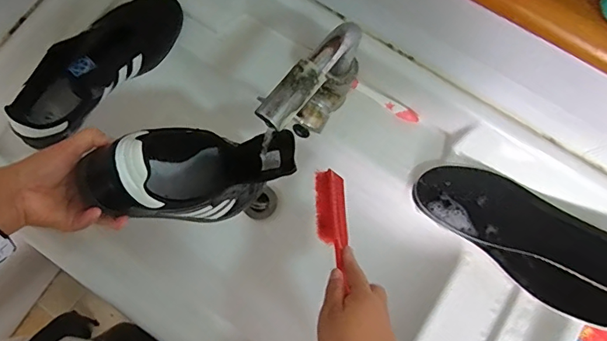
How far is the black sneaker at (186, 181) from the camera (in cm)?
52.3
